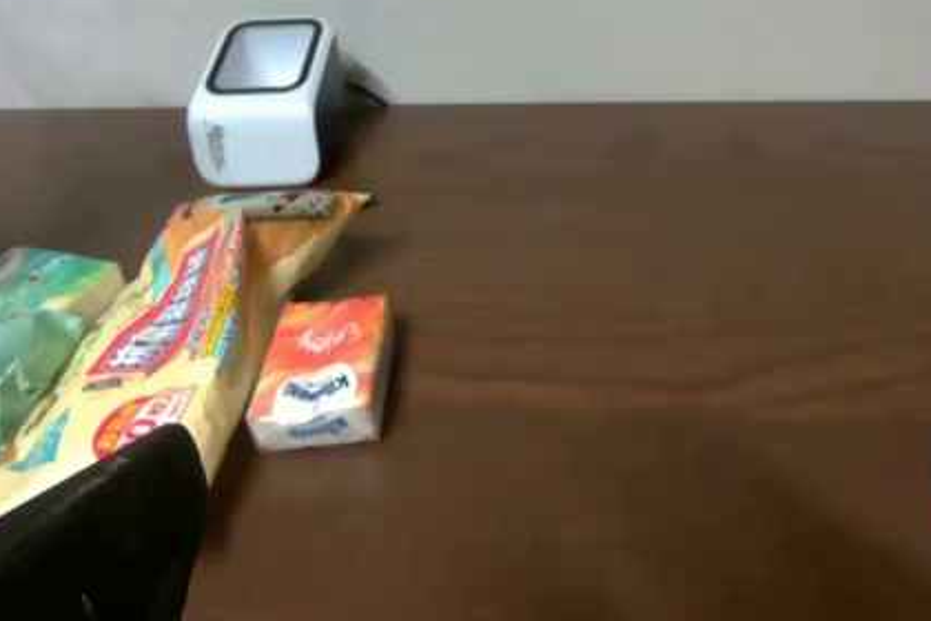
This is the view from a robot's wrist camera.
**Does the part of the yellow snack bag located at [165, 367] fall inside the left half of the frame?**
yes

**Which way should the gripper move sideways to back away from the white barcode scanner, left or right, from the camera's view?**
right

